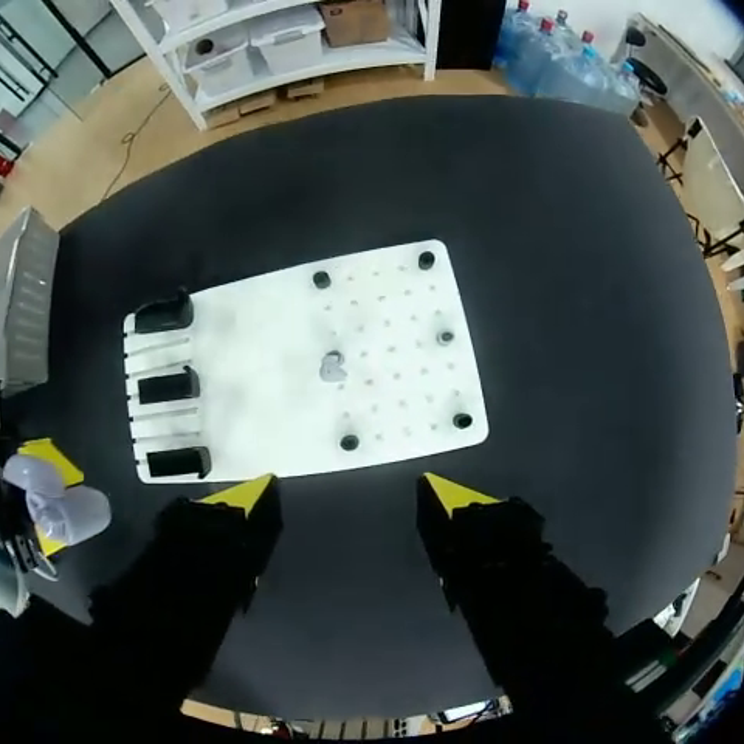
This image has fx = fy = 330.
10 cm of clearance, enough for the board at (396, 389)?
No

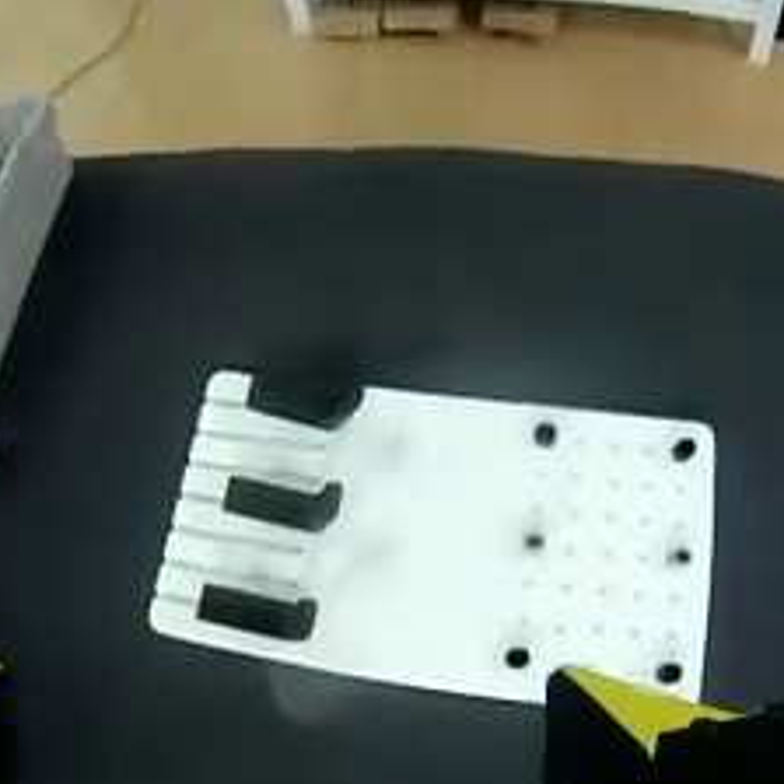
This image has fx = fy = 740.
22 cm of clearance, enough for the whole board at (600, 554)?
Yes

